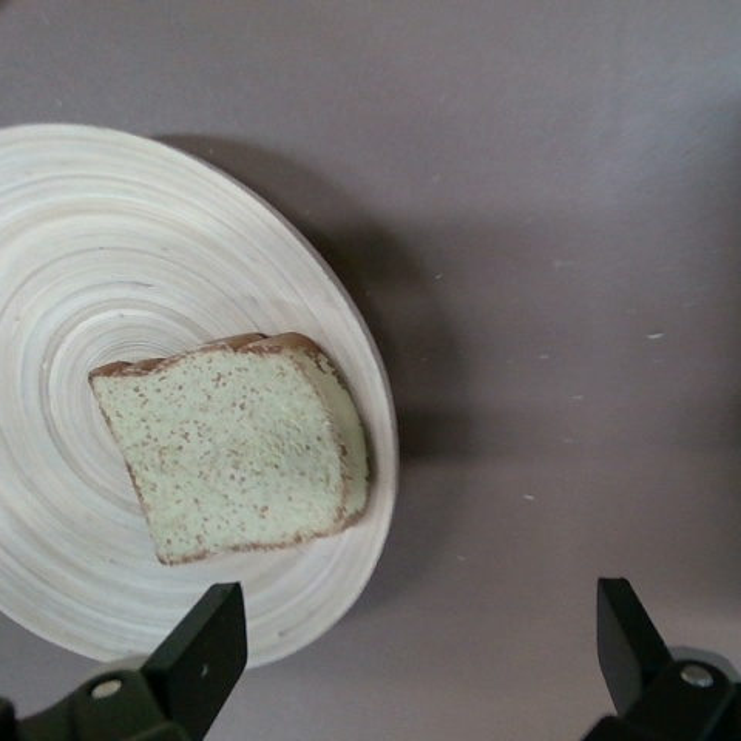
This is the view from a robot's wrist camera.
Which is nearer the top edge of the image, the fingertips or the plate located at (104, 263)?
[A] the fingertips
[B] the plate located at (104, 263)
B
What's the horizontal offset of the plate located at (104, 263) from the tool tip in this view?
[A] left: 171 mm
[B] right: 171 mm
A
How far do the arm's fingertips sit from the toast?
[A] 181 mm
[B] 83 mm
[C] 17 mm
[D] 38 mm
A
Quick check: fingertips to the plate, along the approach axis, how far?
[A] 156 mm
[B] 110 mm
A
